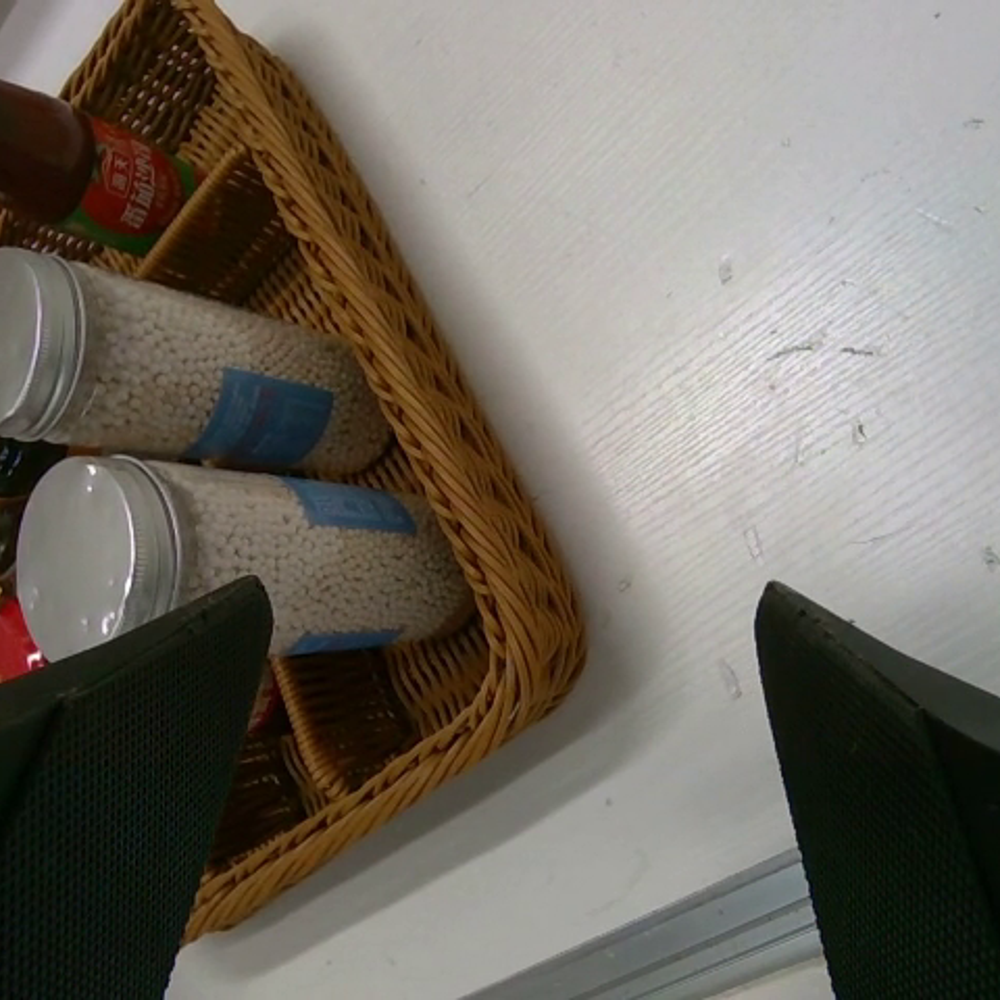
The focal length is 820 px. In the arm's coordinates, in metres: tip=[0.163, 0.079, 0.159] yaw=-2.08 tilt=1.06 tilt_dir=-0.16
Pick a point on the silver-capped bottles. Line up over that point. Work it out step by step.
Silver-capped bottles: pixel (196, 384)
Where the gripper would land: (762, 589)
Error right in the picture: about -0.157 m
Error up in the picture: about 0.067 m
Picture right, in the arm's axes = (cos(yaw), sin(yaw)) = (cos(-2.08), sin(-2.08)) = (-0.487, -0.873)
Picture up, in the arm's axes = (-sin(yaw), cos(yaw)) = (0.873, -0.487)
Move = error right * picture right + error up * picture up = -0.157 * (-0.487, -0.873) + 0.067 * (0.873, -0.487) = (0.135, 0.104) m
New position = tip + move = (0.163, 0.079) + (0.135, 0.104) = (0.298, 0.183) m
Distance to move = sqrt(0.135^2 + 0.104^2) = 0.170 m
Already lined up (within 0.02 m)? 0.170 >= 0.02, so no
